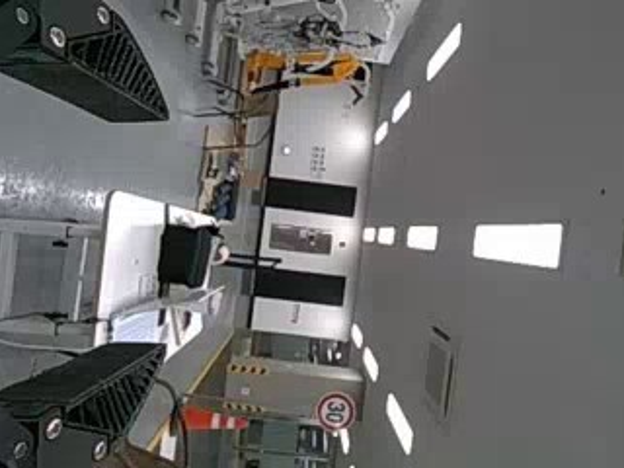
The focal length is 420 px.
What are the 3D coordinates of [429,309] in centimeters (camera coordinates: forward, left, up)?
(478.5, -134.3, -85.6)

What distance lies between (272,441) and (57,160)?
9403mm

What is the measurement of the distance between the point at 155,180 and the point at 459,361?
9.978 feet

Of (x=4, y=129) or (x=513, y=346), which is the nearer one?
(x=4, y=129)

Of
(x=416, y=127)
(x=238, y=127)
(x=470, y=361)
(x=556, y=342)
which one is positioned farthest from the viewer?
(x=416, y=127)

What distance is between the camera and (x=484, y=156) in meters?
3.816

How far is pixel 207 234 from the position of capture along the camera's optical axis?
1490 millimetres

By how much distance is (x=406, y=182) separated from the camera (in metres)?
6.743

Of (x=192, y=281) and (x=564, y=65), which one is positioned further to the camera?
(x=564, y=65)

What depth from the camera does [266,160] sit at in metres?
9.995

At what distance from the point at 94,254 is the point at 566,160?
2.808 meters

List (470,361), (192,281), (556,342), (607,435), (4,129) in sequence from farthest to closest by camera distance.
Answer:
(470,361), (556,342), (607,435), (4,129), (192,281)

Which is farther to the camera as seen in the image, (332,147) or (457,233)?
(332,147)

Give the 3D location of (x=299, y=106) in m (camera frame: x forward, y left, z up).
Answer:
(9.963, 0.297, 3.022)

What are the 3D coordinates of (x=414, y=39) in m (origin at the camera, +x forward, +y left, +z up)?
(7.462, -1.828, 3.470)

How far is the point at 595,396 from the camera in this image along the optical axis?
204.2cm

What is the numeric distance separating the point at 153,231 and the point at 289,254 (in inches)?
342.51

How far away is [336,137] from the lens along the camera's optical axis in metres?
10.015

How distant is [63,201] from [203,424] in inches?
131.34

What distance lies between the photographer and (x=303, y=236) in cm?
1005.9

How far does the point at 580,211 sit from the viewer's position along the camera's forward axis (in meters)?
2.345

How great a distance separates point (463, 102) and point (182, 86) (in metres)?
2.951

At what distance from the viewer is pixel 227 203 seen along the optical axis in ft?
18.697
